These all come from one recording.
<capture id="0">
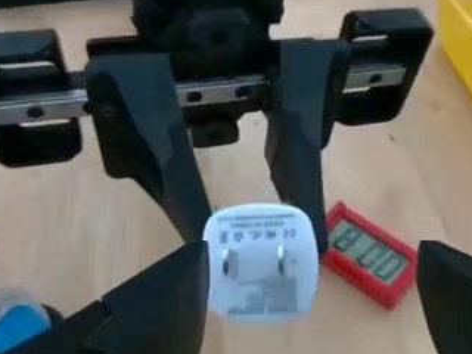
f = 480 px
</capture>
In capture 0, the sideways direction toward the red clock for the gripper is right.
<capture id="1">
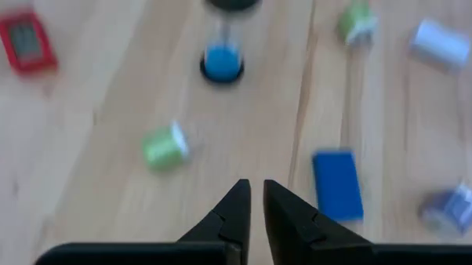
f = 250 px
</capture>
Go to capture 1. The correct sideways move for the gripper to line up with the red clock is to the left.
